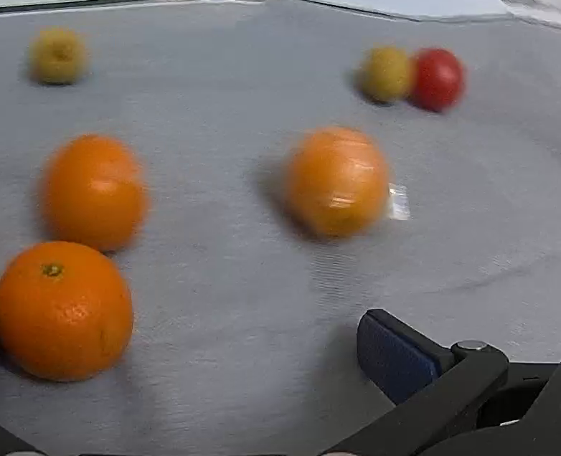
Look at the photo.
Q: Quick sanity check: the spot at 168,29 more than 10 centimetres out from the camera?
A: yes
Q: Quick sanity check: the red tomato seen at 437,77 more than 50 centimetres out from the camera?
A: no
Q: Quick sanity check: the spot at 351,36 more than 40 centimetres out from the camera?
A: no
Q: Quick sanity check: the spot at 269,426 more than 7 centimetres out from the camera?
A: yes
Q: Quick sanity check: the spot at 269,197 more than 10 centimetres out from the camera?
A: yes
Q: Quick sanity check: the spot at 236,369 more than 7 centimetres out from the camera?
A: yes
